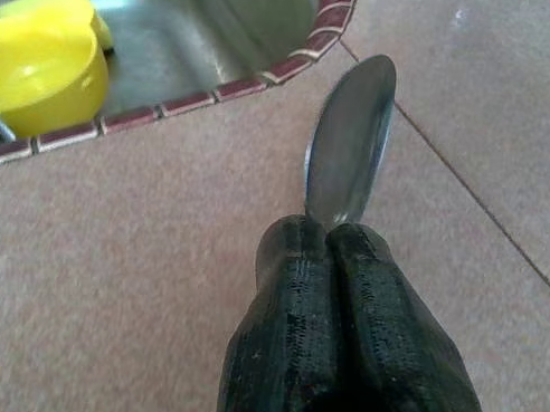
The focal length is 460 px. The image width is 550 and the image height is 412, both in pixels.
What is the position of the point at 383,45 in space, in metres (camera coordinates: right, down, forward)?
(0.043, -0.063, 0.175)

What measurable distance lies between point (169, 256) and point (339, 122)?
0.058 metres

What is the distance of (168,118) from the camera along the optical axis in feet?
0.486

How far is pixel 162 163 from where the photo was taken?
137mm

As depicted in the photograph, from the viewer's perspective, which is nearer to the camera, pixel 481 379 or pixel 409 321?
pixel 409 321

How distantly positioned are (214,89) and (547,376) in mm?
131

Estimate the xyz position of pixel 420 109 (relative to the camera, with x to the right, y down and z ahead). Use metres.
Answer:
(0.051, -0.034, 0.155)

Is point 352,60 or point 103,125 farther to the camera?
point 352,60

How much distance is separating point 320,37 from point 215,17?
0.219 metres

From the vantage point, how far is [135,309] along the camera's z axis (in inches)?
4.39

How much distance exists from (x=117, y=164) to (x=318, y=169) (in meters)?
0.060

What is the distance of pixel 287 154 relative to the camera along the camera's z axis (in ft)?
0.463

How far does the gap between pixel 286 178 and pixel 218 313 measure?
46 millimetres

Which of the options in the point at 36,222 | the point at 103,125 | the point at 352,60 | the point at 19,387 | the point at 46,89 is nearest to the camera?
the point at 19,387

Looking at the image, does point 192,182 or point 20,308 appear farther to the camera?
point 192,182

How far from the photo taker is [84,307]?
11.2cm

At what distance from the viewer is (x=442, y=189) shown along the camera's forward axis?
13.6 centimetres

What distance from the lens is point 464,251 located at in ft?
0.406

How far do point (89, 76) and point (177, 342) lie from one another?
25.4cm

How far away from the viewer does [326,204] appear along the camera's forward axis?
4.79 inches

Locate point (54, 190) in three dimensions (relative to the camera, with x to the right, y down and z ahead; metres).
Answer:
(-0.063, -0.005, 0.131)

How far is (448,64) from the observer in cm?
17.0

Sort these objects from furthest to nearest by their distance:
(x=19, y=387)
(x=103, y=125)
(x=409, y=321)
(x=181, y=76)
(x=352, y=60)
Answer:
(x=181, y=76)
(x=352, y=60)
(x=103, y=125)
(x=19, y=387)
(x=409, y=321)
